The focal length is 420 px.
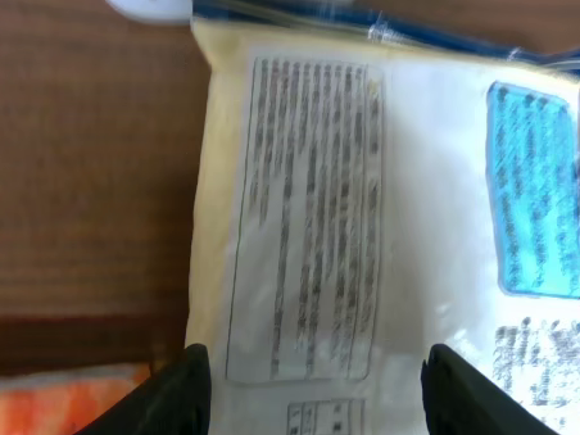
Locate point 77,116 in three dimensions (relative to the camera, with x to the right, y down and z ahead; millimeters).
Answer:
(-68, -33, 138)

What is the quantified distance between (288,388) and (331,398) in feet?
0.035

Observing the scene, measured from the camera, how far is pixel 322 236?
0.328 ft

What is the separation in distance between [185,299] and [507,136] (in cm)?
10.7

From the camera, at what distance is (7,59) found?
0.137 metres

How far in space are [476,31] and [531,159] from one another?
77 millimetres

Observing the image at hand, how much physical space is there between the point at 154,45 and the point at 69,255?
0.245 ft

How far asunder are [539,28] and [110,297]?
0.191 m

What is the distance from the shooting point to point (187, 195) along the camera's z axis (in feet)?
0.453

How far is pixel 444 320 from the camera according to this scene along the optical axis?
0.326 feet

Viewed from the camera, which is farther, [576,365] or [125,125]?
[125,125]

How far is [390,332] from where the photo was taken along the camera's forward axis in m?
0.098

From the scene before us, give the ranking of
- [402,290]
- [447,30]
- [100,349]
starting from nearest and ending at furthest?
[402,290] → [100,349] → [447,30]

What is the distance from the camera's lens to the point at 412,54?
0.370ft

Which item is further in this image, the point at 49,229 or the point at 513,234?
the point at 49,229

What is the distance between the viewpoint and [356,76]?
4.29 inches

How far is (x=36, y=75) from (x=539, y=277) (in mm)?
163

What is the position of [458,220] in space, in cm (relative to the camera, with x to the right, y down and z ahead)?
(4.3, 0.1, 10.3)

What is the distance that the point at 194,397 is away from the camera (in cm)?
8.7

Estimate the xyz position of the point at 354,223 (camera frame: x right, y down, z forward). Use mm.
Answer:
(16, 2, 101)

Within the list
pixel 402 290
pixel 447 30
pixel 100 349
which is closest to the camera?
pixel 402 290

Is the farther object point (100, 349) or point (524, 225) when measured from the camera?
point (100, 349)

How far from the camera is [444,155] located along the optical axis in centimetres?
10.6
